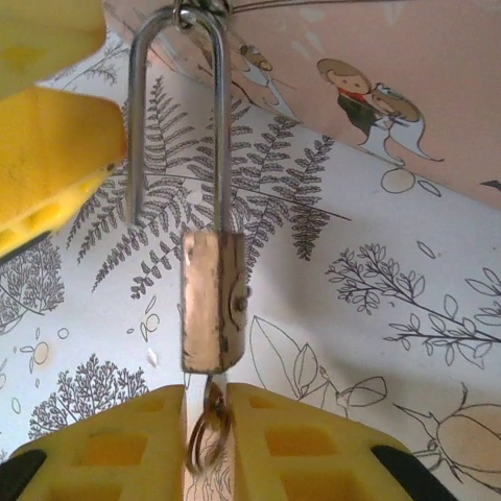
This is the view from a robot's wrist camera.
[request] What is the current distance between the fingertips and the small brass padlock located at (214, 303)?
[reply] 30 millimeters
[request] how should the end effector move to reach the key located at (214, 412), relative to itself
[reply] right: 2 millimeters, then down: 2 millimeters, then back: 1 millimeter
